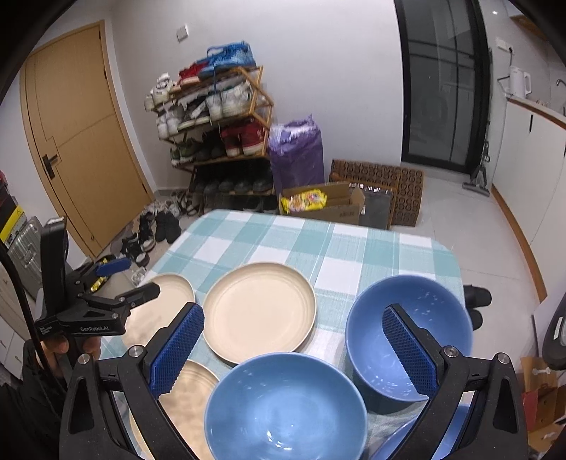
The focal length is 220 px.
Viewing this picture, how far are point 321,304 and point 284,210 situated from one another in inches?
23.52

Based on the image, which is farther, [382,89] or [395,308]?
[382,89]

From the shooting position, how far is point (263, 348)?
1.013 feet

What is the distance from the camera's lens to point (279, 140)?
820 mm

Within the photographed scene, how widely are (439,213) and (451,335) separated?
4.093 feet

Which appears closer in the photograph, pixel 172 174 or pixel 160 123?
pixel 160 123

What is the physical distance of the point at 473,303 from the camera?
2.167ft

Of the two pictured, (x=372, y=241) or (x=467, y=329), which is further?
(x=372, y=241)

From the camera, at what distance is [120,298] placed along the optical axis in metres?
0.160

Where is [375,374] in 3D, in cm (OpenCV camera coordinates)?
(11.0, 17.3, 23.8)

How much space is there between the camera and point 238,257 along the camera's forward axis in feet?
1.530

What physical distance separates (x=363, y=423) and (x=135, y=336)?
17.02 inches

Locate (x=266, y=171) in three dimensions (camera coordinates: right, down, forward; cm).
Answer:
(-14.4, -39.8, 112.1)

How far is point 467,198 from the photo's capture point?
1236 millimetres

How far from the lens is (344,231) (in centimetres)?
47.7

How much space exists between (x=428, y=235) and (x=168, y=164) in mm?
2061

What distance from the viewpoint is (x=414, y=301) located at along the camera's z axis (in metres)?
0.264

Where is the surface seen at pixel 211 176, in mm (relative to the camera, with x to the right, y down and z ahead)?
(-512, -431, 1252)

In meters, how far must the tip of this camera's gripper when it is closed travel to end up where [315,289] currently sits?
0.257

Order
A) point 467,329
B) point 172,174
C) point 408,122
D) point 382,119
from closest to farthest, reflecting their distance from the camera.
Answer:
point 467,329 → point 382,119 → point 408,122 → point 172,174

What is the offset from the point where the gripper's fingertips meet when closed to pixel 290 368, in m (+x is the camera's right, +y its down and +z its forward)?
(-0.004, 0.105, 0.092)

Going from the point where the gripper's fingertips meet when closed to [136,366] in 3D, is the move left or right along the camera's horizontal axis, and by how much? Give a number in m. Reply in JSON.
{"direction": "left", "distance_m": 0.058}

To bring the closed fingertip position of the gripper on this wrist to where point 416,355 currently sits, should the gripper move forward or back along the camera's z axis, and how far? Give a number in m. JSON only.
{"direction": "back", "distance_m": 0.059}

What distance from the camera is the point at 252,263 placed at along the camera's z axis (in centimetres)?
40.8

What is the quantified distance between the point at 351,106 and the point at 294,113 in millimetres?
294

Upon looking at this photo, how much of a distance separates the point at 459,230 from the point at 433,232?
0.208 m

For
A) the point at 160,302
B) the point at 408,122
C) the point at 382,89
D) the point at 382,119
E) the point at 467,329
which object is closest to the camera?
the point at 467,329
